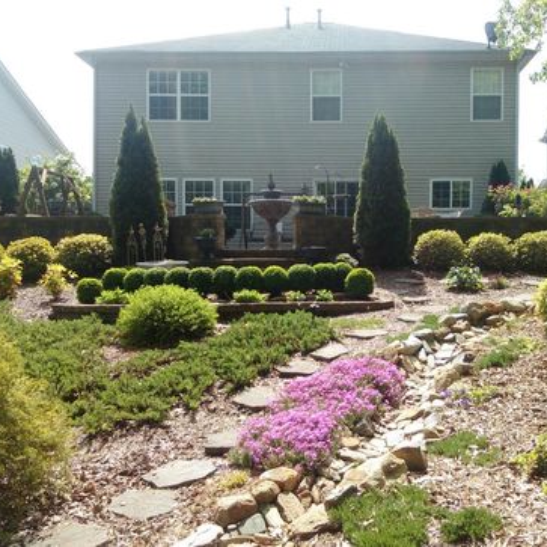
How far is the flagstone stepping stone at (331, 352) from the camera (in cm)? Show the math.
Edges: (313, 358), (344, 345)
Physical size ≈ 34.5 cm
Size in pixels = √((344 − 313)² + (358 − 345)²) = 34 px
Focal length ≈ 650 px
Distance = focal length × physical size / size in pixels = 650 × 34.5 / 34 = 659.6 cm
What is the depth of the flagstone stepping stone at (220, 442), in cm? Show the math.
Edges: (204, 449), (237, 438)
Physical size ≈ 24.9 cm
Size in pixels = √((237 − 204)² + (449 − 438)²) = 35 px
Distance = focal length × physical size / size in pixels = 650 × 24.9 / 35 = 462.4 cm
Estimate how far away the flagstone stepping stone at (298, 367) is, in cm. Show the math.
Edges: (276, 370), (320, 364)
Physical size ≈ 41.6 cm
Size in pixels = √((320 − 276)² + (370 − 364)²) = 44 px
Distance = focal length × physical size / size in pixels = 650 × 41.6 / 44 = 614.5 cm
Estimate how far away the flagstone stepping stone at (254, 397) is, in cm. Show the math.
Edges: (232, 401), (277, 396)
Physical size ≈ 38.1 cm
Size in pixels = √((277 − 232)² + (401 − 396)²) = 45 px
Distance = focal length × physical size / size in pixels = 650 × 38.1 / 45 = 550.3 cm
